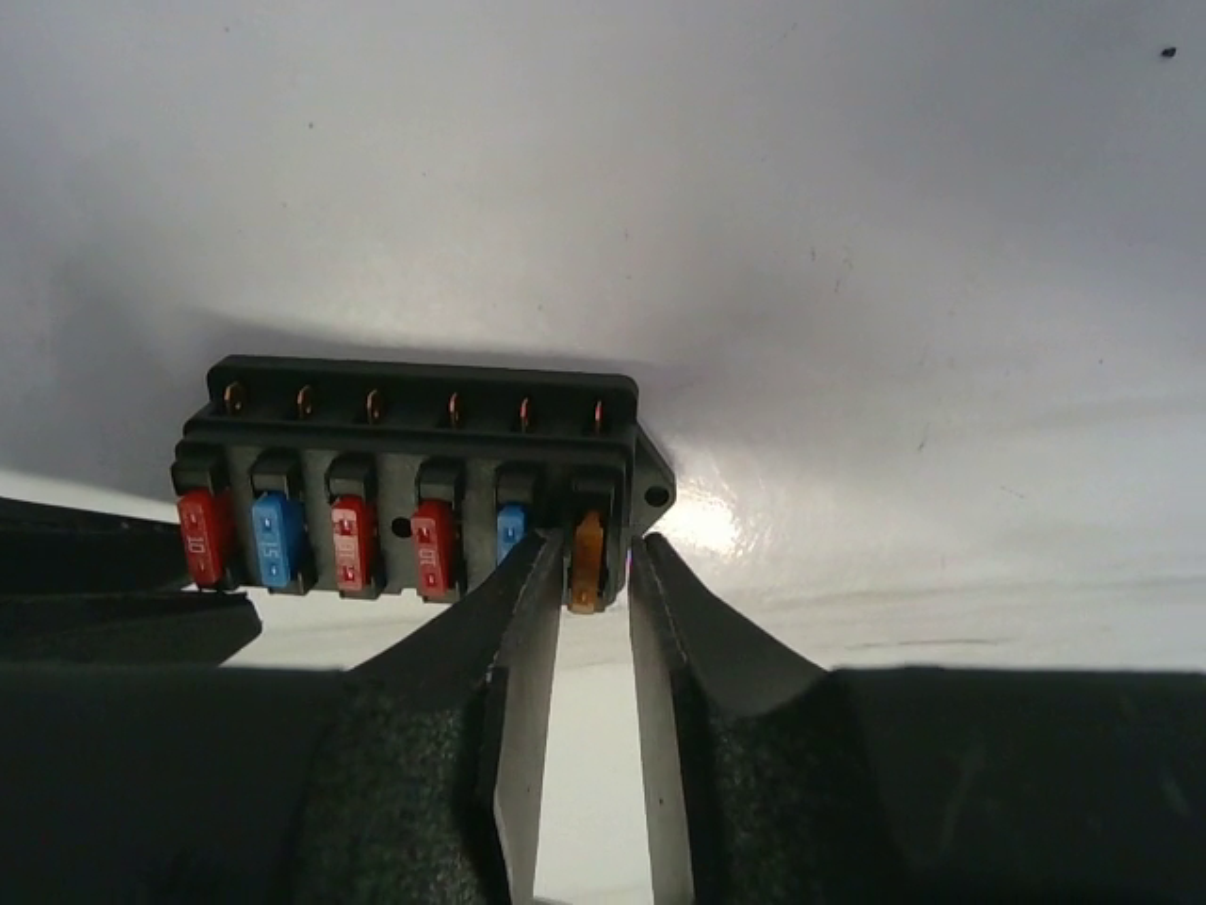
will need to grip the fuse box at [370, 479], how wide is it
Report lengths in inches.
1.9 in
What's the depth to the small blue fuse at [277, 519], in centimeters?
14.1 cm
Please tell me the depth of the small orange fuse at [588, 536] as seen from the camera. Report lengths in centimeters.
14.4 cm
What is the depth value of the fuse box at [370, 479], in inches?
5.7 in
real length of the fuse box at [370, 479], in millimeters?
102 mm
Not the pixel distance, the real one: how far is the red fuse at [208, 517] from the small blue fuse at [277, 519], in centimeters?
1.5 cm
